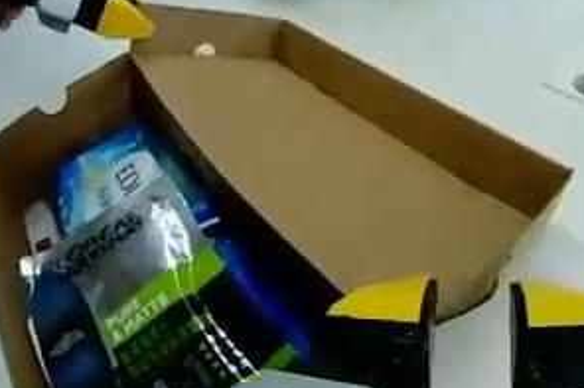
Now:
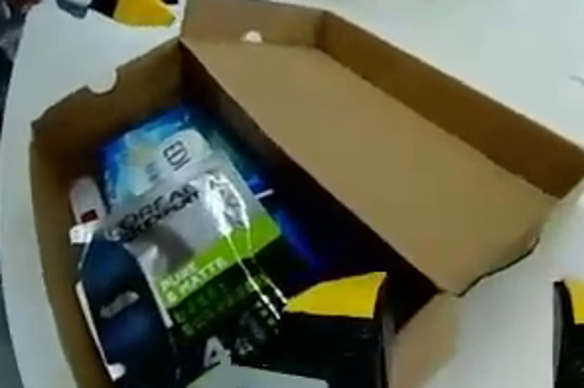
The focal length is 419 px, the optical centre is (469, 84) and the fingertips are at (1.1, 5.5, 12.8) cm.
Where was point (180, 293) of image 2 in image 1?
[125, 332]
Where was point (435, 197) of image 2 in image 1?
[388, 224]
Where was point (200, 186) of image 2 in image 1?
[144, 214]
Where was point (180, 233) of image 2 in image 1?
[126, 266]
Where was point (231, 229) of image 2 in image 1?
[176, 262]
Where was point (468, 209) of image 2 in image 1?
[431, 231]
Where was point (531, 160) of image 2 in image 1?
[499, 175]
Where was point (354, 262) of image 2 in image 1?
[299, 298]
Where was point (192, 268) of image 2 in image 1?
[135, 305]
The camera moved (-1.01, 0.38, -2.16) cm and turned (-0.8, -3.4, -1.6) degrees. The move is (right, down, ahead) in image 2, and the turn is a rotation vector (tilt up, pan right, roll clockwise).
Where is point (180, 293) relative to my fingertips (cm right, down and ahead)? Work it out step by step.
Match in image 1: (125, 332)
Lens distortion: too large to triangulate
Estimated depth: about 13.8 cm
Right of the camera: about -13.0 cm
Down from the camera: about 9.4 cm
Offset = (right, down, depth) - fingertips = (-13.0, 9.4, 13.8) - (1.1, 5.5, 12.8) = (-14.1, 3.9, 1.0) cm
Between the fingers? no
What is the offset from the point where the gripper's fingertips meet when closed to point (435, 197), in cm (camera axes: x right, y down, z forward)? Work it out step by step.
Match in image 1: (388, 224)
Lens distortion: too large to triangulate
Estimated depth: about 21.0 cm
Right of the camera: about -1.8 cm
Down from the camera: about 5.8 cm
Offset = (right, down, depth) - fingertips = (-1.8, 5.8, 21.0) - (1.1, 5.5, 12.8) = (-2.9, 0.3, 8.2) cm
Between the fingers? no
